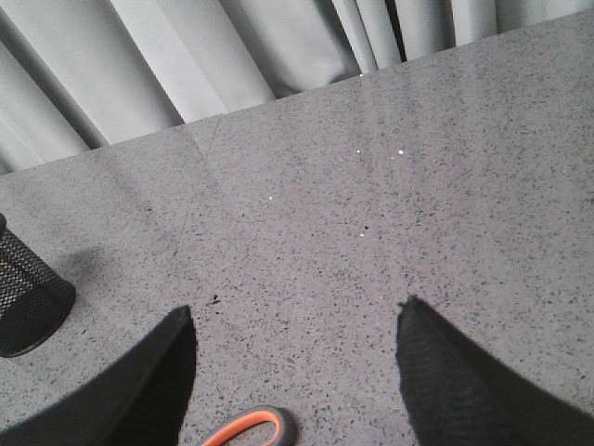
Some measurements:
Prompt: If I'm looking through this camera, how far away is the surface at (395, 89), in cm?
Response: Approximately 50.1 cm.

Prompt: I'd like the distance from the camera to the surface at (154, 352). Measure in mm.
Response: I'd say 87 mm.

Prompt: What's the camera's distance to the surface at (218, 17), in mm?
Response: 523 mm from the camera.

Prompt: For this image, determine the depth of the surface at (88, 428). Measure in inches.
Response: 2.5 in.

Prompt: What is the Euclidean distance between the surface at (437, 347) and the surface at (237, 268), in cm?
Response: 30.9 cm

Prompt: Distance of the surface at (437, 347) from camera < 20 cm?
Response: yes

